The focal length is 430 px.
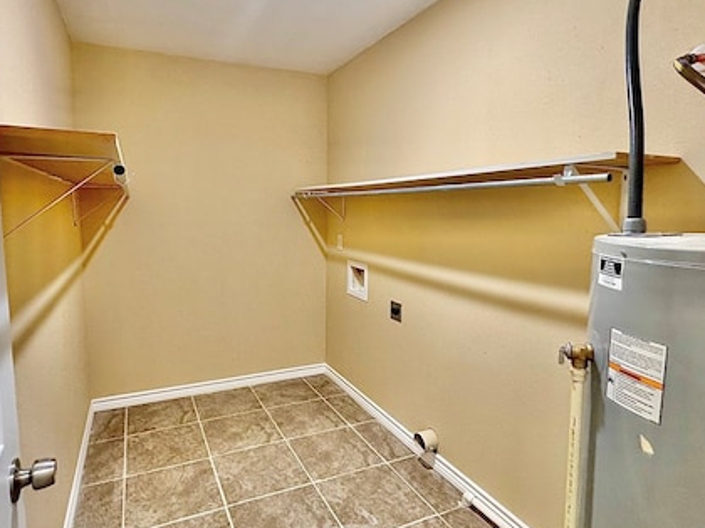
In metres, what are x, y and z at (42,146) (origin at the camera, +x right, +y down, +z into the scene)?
(-0.79, -0.30, 1.05)

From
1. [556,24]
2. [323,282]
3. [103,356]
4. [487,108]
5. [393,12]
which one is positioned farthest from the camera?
[323,282]

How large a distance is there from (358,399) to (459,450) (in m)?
1.02

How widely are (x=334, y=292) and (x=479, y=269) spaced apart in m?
1.53

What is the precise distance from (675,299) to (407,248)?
5.52 ft

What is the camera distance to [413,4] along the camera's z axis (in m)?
2.17

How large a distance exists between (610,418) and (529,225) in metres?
0.95

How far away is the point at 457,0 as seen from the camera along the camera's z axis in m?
2.02

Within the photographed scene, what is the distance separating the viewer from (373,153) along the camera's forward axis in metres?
2.74

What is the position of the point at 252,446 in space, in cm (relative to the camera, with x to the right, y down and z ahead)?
(-58, 105, 246)

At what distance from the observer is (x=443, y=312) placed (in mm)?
2199

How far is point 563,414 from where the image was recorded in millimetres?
1645

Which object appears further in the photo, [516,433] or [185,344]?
[185,344]

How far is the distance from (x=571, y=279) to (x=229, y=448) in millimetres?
1982

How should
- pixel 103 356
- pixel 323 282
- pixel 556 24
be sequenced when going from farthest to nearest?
pixel 323 282, pixel 103 356, pixel 556 24

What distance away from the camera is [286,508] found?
6.46 feet

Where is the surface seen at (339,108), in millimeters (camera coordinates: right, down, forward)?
(-102, -1138, 3114)

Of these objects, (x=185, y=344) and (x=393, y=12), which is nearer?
(x=393, y=12)

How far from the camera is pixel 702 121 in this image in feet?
4.07

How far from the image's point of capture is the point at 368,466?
2306 mm

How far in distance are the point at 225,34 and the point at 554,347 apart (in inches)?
93.6

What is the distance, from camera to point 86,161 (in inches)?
50.0

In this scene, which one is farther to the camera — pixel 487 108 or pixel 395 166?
pixel 395 166
